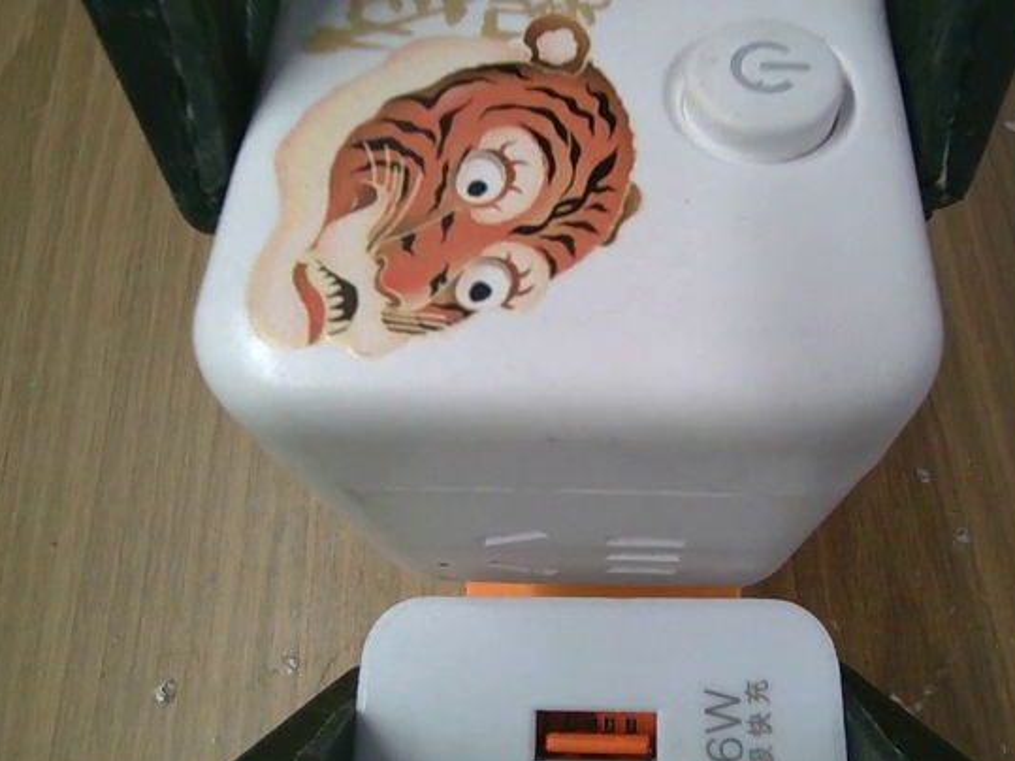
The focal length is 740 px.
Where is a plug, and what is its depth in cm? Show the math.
Pixel: (631, 748)
Edge pixels: (357, 744), (845, 750)
Apparent size = sqrt((845 - 357)^2 + (750 - 744)^2) = 488 px
Actual size: about 4.9 cm
Distance = focal length * actual size / apparent size = 740 * 4.9 / 488 = 7.4 cm
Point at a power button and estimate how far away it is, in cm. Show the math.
Pixel: (761, 85)
Edge pixels: (673, 92), (844, 92)
Apparent size = 844 - 673 = 171 px
Actual size: about 1.3 cm
Distance = focal length * actual size / apparent size = 740 * 1.3 / 171 = 5.6 cm
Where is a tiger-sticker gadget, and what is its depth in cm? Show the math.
Pixel: (481, 151)
Edge pixels: (270, 237), (630, 126)
Apparent size = sqrt((630 - 270)^2 + (237 - 126)^2) = 377 px
Actual size: about 2.9 cm
Distance = focal length * actual size / apparent size = 740 * 2.9 / 377 = 5.7 cm
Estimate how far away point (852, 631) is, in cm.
15.3
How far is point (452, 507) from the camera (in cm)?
6.9
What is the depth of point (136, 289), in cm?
19.2
